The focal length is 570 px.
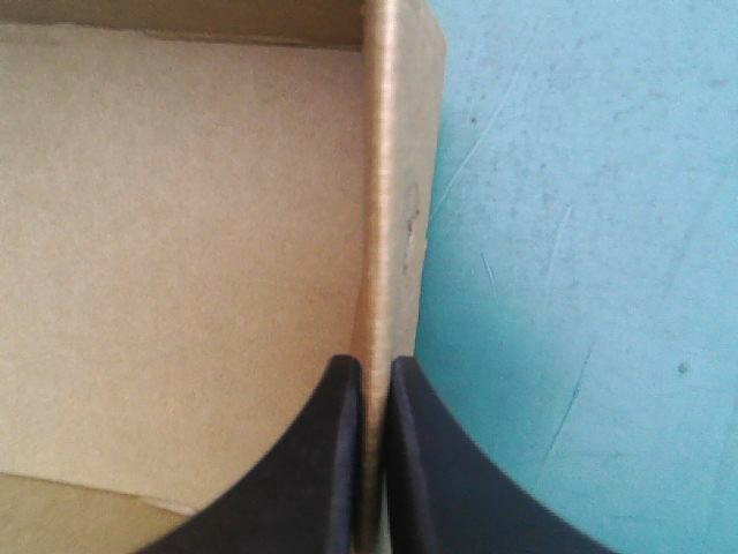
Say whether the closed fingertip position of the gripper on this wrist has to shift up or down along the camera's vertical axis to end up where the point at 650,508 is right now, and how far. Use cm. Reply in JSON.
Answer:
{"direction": "down", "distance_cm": 5.7}

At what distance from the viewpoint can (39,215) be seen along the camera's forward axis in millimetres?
215

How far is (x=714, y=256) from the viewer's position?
0.197m

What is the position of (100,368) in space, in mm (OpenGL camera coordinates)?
(-101, -45, -218)

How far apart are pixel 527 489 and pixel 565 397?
0.036 meters

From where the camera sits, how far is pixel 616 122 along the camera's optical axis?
0.202m

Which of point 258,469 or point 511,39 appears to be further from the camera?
point 511,39

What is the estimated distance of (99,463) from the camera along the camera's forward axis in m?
0.216

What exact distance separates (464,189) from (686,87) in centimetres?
8.3

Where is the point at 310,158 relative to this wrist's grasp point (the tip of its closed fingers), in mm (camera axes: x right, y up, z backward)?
(-21, 63, -72)

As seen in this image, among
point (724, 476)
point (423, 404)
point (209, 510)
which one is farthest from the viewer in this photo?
point (724, 476)

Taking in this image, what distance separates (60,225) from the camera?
21.5 centimetres

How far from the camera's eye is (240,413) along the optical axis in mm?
209

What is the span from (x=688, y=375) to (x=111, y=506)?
21.1 centimetres

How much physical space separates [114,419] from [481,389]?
137mm

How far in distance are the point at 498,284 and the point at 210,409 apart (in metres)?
0.115

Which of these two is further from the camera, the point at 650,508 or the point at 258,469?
the point at 650,508

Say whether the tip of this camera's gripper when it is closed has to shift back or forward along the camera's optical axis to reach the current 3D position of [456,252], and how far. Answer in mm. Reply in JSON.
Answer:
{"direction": "forward", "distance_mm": 87}

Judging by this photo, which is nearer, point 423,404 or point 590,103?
point 423,404

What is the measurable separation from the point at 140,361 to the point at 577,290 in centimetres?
16.3

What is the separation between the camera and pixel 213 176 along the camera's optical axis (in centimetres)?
20.2

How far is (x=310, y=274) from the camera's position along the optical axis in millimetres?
202

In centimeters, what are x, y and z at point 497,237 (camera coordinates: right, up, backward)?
(4.7, 0.5, -20.8)

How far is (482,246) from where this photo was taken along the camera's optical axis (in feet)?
0.683

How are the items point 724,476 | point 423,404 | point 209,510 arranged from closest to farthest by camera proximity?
point 209,510
point 423,404
point 724,476

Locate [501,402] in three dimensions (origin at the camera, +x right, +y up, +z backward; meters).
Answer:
(0.048, -0.055, -0.206)

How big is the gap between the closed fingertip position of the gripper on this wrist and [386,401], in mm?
19
